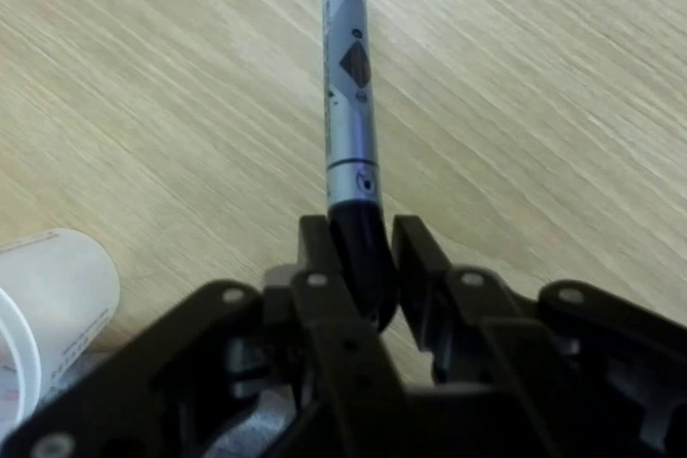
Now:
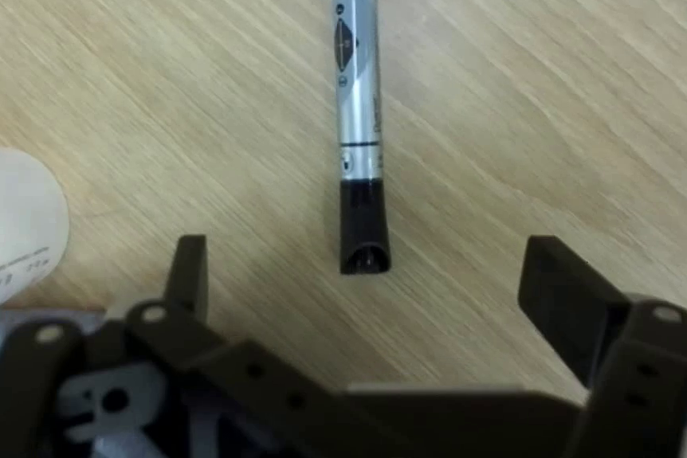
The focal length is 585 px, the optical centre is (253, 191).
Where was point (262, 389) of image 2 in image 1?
on the gripper
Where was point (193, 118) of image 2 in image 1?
[212, 200]
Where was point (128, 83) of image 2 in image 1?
[159, 175]
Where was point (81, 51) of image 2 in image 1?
[118, 151]
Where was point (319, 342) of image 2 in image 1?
hidden
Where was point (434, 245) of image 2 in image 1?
hidden
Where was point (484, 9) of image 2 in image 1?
[429, 114]
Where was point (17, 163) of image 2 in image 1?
[77, 244]
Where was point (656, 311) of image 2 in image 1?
on the gripper
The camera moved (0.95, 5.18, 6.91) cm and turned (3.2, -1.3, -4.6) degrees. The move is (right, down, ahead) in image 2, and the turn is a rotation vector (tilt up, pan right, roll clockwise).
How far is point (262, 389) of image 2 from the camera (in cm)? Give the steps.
Same point in image 1: it moves with the camera, so can't triangulate
Depth ≈ 8.7 cm
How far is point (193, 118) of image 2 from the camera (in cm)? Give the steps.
Same point in image 1: (212, 200)
Lens distortion: small
Corrected for the turn = (212, 200) rotated by (-3.2, 1.3, 4.6) degrees = (223, 230)
Disparity in y = 230 − 118 = 112 px
Pixels from centre = 230 − 191 = 39 px
Depth = (focal length × move down − pixels from centre × move ahead) ÷ disparity = (585 × 5.18 − 39 × 6.91) ÷ 112 = (3030.3 − 269.49) ÷ 112 = 2760.81 ÷ 112 = 24.7 cm
